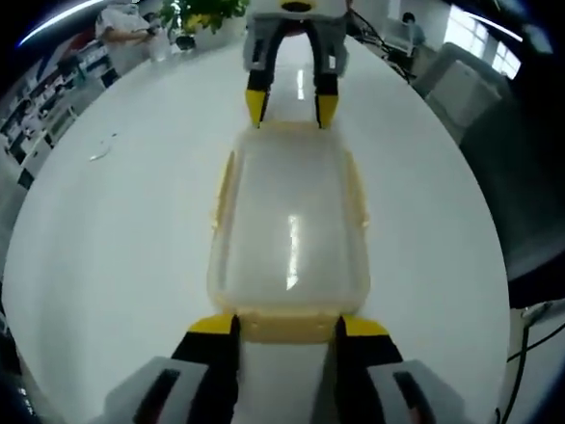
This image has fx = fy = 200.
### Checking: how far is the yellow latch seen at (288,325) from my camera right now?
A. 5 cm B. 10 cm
B

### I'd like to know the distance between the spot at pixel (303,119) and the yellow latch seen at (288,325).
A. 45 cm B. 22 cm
B

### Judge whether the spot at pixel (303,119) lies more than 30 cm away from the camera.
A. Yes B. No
B

